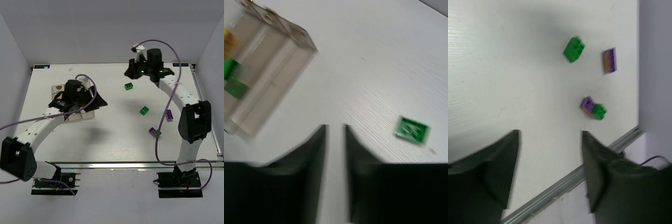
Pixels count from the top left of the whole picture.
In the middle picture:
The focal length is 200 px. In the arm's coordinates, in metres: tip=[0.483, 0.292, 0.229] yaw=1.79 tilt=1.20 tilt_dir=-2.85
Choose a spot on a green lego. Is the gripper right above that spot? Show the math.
Green lego: pixel (411, 129)
Spot straight below the gripper: (362, 152)
Gap right in the image ≈ 0.083 m
Gap up in the image ≈ 0.036 m
Image right, in the arm's axes = (cos(yaw), sin(yaw)) = (cos(1.79), sin(1.79)) = (-0.217, 0.976)
Image up, in the arm's axes = (-sin(yaw), cos(yaw)) = (-0.976, -0.217)
Move = gap right × image right + gap up × image up = 0.083 × (-0.217, 0.976) + 0.036 × (-0.976, -0.217) = (-0.053, 0.073) m
Target = tip + move = (0.483, 0.292) + (-0.053, 0.073) = (0.430, 0.365) m
Distance to move = √((-0.053)² + 0.073²) = 0.090 m
Lined up (within 0.02 m)? 0.090 ≥ 0.02, so no
